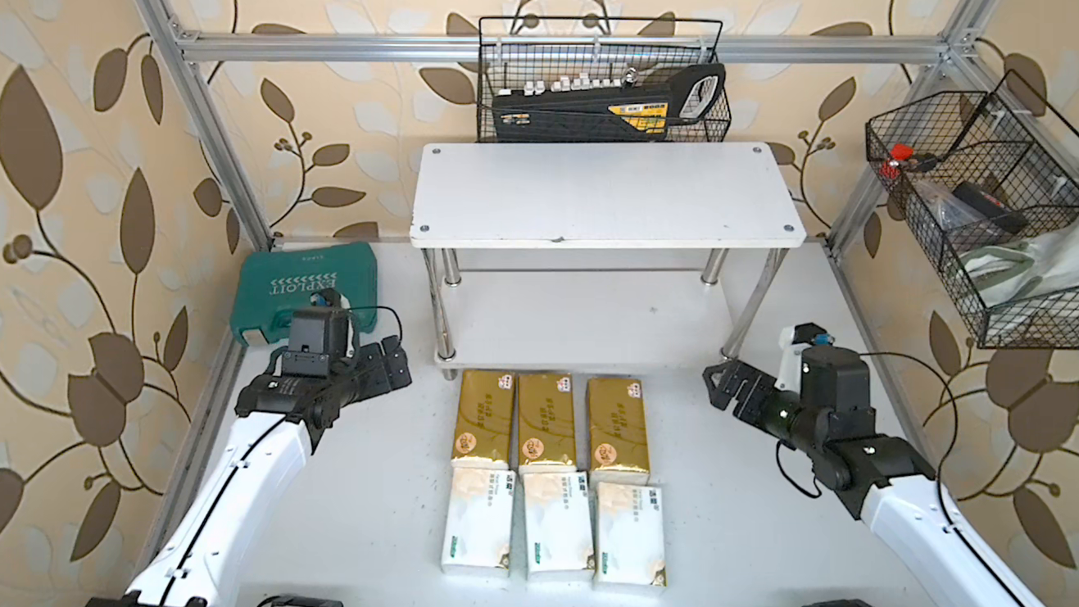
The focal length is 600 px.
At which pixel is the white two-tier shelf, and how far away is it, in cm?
(650, 253), 122.8 cm
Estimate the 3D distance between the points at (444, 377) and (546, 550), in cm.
34.2
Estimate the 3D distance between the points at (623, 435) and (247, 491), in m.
0.546
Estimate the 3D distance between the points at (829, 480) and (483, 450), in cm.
44.9
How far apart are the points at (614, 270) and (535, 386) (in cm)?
27.7
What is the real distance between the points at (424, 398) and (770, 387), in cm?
53.9
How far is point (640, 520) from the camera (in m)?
0.820
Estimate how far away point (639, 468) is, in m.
0.855
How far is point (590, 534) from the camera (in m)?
0.815
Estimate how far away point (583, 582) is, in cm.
82.0
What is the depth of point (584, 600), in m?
0.809
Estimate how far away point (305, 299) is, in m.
1.086
